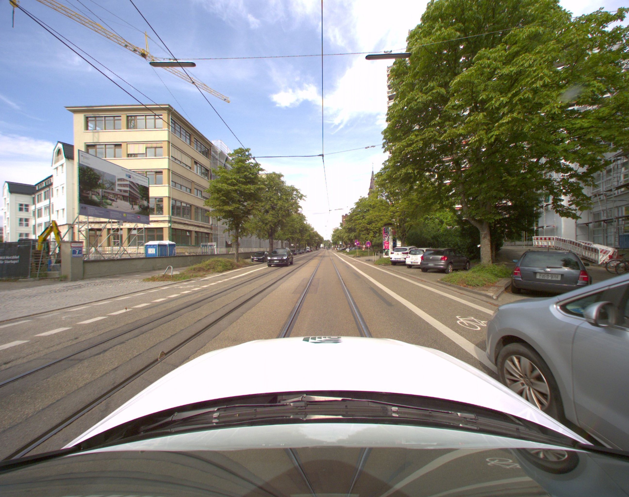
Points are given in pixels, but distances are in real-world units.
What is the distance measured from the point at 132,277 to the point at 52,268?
587 centimetres

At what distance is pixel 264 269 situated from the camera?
1789cm

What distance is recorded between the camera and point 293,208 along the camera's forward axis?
33061 millimetres

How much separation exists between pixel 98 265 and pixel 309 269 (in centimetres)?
1220

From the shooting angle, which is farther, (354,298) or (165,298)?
(165,298)

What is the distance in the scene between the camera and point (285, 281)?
10.9 metres

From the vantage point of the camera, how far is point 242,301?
6.92 metres

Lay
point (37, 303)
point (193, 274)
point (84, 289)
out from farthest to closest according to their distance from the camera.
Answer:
point (193, 274) → point (84, 289) → point (37, 303)

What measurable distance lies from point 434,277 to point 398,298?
20.1ft

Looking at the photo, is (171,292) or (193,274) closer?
(171,292)

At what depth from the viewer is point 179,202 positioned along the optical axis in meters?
35.9

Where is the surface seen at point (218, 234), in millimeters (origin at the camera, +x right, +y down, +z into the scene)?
(-18745, -2338, 43973)

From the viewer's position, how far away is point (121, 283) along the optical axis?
11.5 meters

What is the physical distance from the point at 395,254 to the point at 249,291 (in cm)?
1455

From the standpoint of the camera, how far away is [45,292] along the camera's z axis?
361 inches

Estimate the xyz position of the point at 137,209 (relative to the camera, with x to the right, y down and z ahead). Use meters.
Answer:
(-12.78, -2.65, 16.62)

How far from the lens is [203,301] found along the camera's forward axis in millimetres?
6963

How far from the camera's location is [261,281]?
11.2m

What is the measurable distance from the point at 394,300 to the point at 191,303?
5.84 metres

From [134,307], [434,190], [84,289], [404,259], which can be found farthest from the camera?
[404,259]

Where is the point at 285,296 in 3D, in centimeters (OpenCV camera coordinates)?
(-105, 154, 746)

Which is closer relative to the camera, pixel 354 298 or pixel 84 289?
pixel 354 298

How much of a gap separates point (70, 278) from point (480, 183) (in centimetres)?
2069
